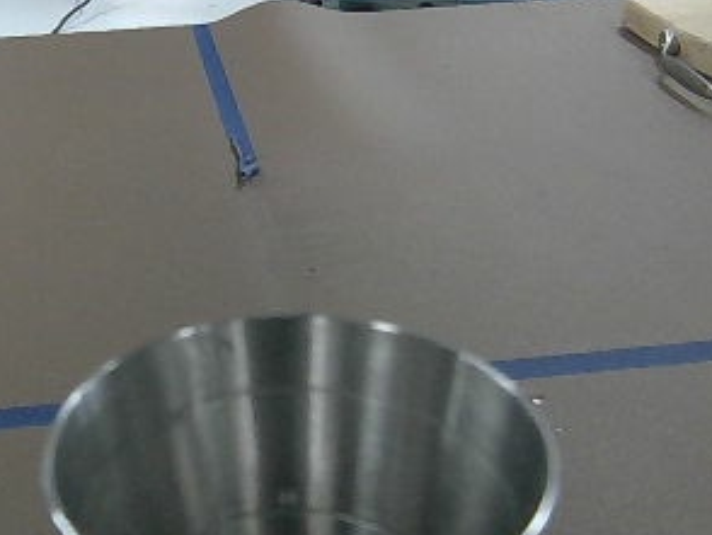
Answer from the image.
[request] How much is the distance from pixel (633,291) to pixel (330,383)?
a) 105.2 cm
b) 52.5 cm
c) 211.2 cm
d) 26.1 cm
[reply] d
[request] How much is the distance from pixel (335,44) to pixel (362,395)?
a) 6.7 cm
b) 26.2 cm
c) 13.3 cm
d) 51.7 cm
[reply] d
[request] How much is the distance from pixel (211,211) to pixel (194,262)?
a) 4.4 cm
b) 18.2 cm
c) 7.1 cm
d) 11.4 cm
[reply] a
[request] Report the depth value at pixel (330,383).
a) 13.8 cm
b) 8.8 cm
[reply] a
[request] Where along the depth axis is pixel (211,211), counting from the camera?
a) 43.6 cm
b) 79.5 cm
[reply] a
